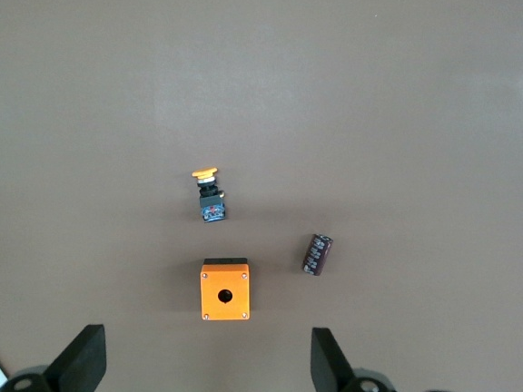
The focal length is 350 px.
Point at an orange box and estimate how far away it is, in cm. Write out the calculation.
Position in the image: (225, 277)
Endpoints: (224, 259), (224, 319)
Apparent span = 319 - 259 = 60 px
Physical span ≈ 9.2 cm
Distance = focal length * physical span / apparent span = 350 * 9.2 / 60 = 53.7 cm
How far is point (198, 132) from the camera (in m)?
0.539
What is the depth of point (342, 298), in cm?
59.1
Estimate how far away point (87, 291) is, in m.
0.589
